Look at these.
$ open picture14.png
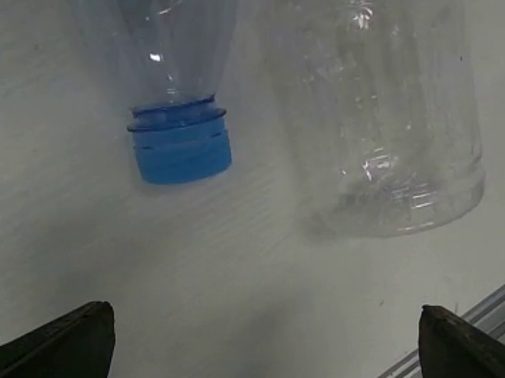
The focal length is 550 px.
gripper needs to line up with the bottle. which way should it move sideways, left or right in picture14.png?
right

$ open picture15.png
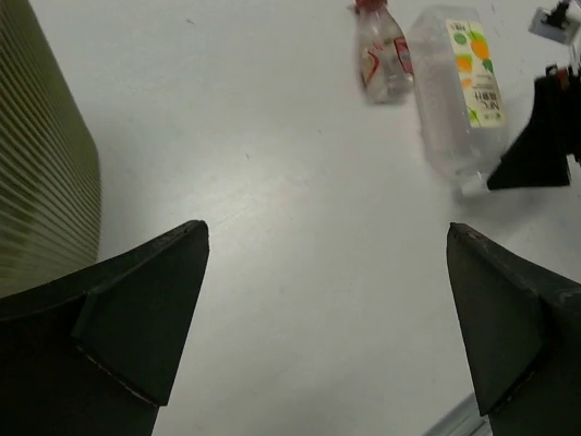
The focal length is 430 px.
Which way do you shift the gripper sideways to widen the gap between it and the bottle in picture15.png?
left

